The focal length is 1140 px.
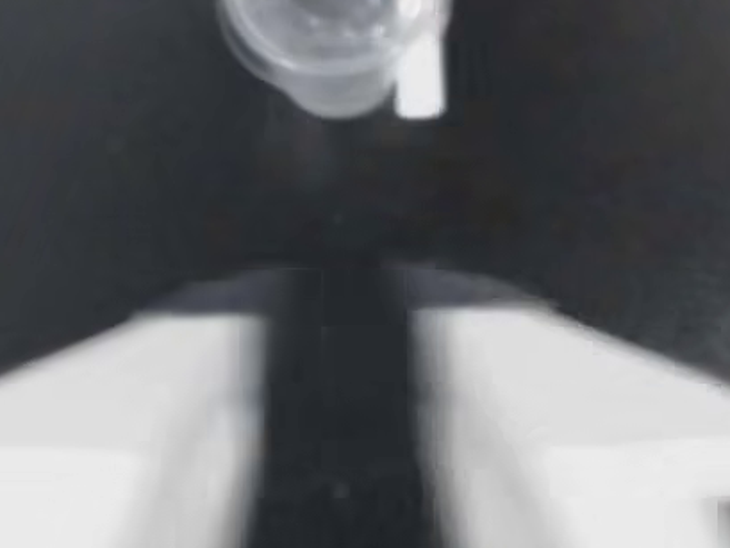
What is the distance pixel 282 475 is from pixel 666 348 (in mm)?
80

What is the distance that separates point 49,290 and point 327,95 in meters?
0.071

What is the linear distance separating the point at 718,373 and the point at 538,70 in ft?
0.251

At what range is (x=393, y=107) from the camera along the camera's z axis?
0.250 metres

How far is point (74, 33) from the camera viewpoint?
0.260 metres

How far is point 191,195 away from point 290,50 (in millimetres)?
43

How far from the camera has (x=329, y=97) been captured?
236mm

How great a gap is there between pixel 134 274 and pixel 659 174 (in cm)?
11.3

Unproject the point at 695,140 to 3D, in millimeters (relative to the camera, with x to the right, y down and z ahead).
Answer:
(71, -29, 244)

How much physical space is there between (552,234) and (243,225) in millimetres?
65

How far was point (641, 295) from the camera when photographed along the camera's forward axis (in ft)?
0.765

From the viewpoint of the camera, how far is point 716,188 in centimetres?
24.1

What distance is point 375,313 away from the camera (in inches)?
9.22

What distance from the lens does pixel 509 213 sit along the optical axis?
241mm

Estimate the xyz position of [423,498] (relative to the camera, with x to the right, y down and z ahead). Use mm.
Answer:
(11, 43, 221)

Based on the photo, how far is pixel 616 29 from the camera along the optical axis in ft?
0.835

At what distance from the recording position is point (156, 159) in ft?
0.815

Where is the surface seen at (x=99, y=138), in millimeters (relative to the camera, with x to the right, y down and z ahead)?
(-59, -30, 251)
